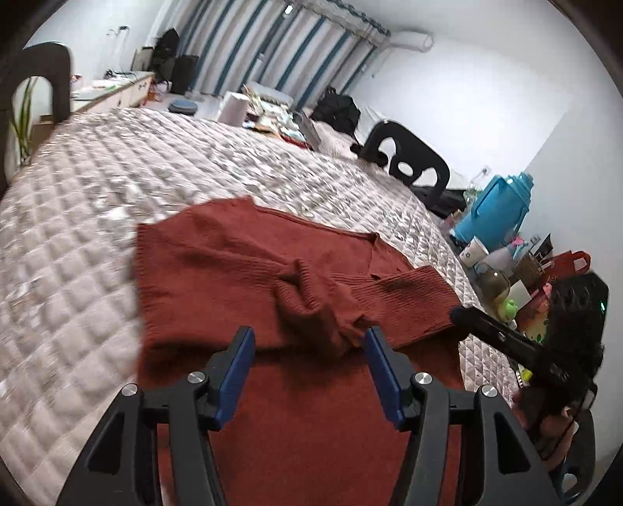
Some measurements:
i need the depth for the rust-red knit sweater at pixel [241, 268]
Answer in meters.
Maybe 0.186 meters.
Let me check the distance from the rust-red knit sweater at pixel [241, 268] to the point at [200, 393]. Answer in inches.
Close to 4.9 inches.
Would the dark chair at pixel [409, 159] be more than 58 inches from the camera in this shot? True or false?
false
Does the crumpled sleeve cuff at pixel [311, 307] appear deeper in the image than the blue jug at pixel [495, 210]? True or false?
false
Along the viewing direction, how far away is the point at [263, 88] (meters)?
The point at [263, 88] sits about 2.916 meters away.
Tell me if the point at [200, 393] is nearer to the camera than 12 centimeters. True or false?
true
